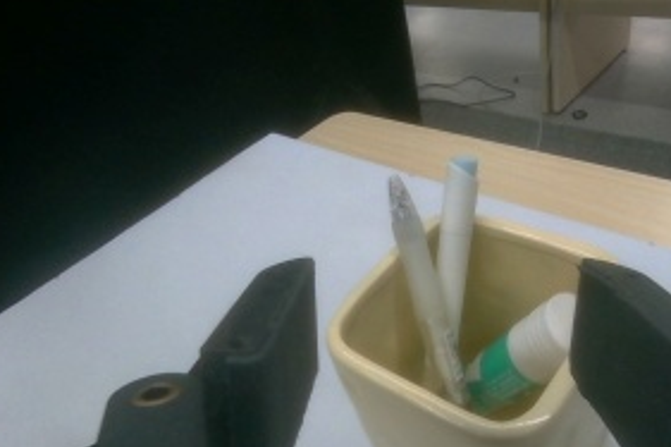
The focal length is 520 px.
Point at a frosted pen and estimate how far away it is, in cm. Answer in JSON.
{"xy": [459, 185], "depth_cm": 19.1}
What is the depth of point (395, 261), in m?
0.199
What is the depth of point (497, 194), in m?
0.431
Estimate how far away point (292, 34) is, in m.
1.153
